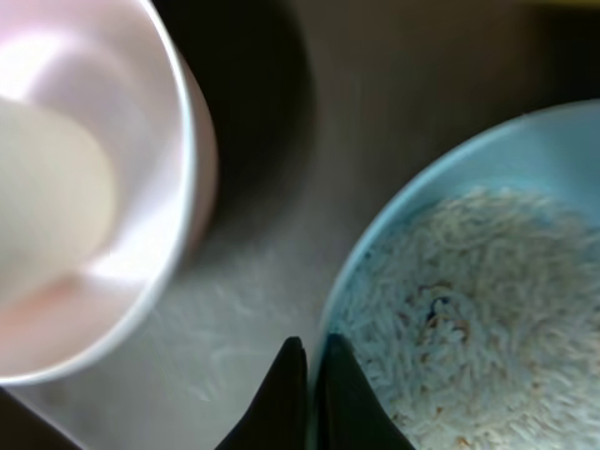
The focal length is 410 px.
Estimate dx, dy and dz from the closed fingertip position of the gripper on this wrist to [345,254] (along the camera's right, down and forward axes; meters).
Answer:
(0.014, -0.025, 0.039)

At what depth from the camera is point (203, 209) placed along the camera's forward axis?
14.0 centimetres

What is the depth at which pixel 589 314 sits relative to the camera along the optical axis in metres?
0.120

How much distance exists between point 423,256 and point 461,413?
4.9 centimetres

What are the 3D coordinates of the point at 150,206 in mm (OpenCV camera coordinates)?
(-52, -6, 142)

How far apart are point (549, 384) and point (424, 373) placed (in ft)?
0.128

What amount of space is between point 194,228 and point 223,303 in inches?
1.10

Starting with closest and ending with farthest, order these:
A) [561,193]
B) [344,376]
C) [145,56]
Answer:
[344,376] → [561,193] → [145,56]

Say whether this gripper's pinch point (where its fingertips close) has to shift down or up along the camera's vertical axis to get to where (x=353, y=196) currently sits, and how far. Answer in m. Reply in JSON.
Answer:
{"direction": "up", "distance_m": 0.044}

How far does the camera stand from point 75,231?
5.71 inches

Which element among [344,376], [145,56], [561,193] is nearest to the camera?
[344,376]

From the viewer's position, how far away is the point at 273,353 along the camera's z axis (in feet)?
0.464

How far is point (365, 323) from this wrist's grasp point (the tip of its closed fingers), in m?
0.030

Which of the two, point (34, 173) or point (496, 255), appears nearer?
point (496, 255)

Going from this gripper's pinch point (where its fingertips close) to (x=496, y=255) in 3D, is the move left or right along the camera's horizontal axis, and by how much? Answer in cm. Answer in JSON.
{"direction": "right", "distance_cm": 5.7}

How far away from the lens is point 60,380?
156mm

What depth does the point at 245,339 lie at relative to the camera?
5.61 inches

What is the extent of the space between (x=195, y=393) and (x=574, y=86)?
16.0 centimetres

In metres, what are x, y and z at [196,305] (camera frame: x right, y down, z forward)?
(-0.036, 0.028, 0.144)

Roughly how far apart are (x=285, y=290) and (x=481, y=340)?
64 millimetres

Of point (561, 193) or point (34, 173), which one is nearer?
point (561, 193)

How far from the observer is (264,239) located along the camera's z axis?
0.452 feet

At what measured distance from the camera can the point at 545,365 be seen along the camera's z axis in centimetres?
12.2

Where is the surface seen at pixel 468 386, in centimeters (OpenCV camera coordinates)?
(5.1, 4.9, 12.2)

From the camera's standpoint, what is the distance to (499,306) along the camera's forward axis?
0.399 feet

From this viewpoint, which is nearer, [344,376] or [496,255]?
[344,376]

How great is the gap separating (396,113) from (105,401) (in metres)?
0.148
